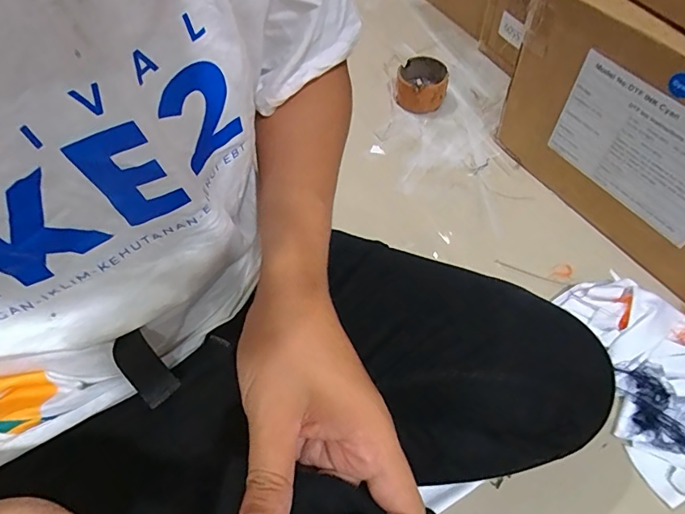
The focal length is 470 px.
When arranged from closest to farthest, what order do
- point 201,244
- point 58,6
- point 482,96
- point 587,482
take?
1. point 58,6
2. point 201,244
3. point 587,482
4. point 482,96

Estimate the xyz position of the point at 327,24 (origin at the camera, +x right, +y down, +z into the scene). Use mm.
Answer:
(-11, -178, 357)

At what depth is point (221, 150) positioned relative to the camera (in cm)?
29.9

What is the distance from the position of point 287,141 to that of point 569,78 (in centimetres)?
39.0

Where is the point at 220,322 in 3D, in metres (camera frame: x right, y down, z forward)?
(-0.104, 0.056, 0.396)

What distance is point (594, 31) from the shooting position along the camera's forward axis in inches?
19.37

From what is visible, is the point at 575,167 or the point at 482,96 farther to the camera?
the point at 482,96

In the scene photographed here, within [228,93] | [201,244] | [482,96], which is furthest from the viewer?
[482,96]

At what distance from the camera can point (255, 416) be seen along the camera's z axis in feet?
0.76

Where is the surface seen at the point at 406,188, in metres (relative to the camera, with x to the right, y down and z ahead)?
(0.096, -0.102, 0.697)

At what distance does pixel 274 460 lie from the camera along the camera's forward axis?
0.22m

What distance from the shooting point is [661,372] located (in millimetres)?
508

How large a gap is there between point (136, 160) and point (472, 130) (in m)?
0.60

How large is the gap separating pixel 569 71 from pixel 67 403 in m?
0.60

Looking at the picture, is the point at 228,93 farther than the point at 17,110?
Yes

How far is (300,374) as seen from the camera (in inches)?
9.15

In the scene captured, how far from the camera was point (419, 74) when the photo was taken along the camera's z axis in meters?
0.77

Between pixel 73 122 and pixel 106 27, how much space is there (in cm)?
4.6

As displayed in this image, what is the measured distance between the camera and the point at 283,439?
22.7 centimetres

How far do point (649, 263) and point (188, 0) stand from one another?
23.98 inches

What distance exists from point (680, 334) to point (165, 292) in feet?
1.81

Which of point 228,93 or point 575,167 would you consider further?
point 575,167

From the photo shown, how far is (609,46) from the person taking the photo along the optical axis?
488mm
